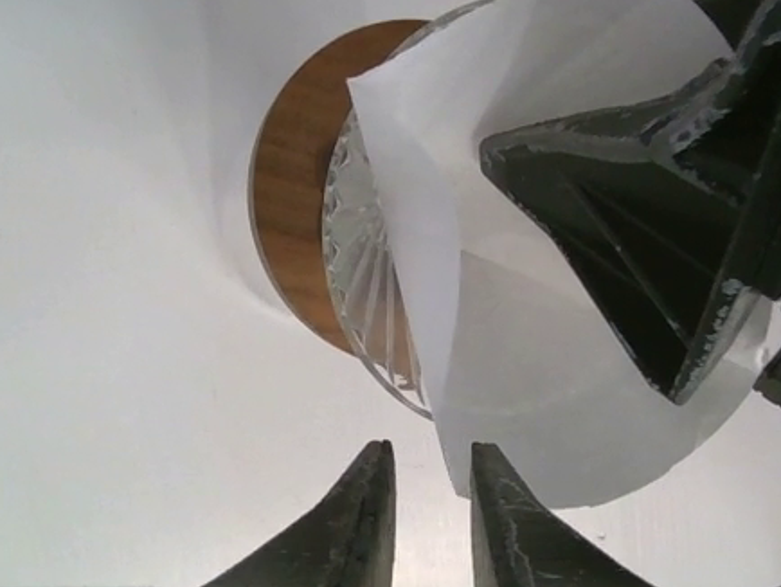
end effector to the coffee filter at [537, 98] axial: 86 millimetres.
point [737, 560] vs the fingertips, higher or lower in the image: Lower.
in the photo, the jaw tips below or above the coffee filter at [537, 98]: Below.
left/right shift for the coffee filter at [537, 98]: Right 25 millimetres.
